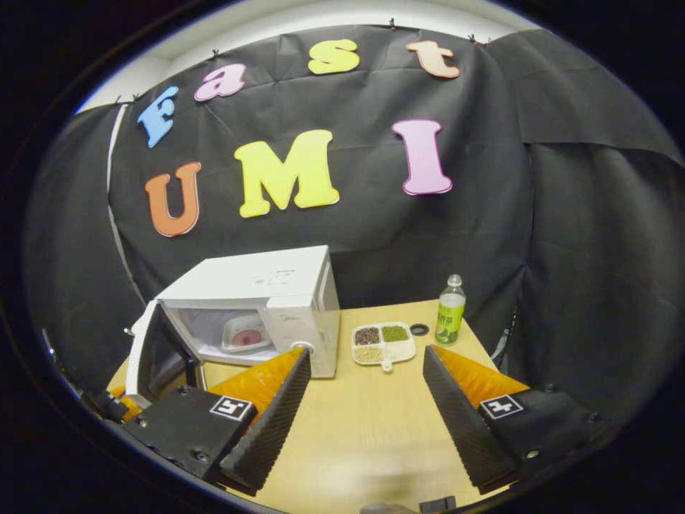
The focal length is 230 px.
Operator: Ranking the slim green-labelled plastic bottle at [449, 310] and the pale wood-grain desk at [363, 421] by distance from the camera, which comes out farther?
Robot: the slim green-labelled plastic bottle
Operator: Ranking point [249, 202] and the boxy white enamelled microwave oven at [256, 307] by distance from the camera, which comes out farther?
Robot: point [249, 202]
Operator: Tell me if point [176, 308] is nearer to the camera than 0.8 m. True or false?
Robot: true
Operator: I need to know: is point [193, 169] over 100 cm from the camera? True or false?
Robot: false
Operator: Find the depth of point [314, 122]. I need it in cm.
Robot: 66.4 cm
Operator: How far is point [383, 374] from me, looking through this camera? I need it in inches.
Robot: 17.4 in
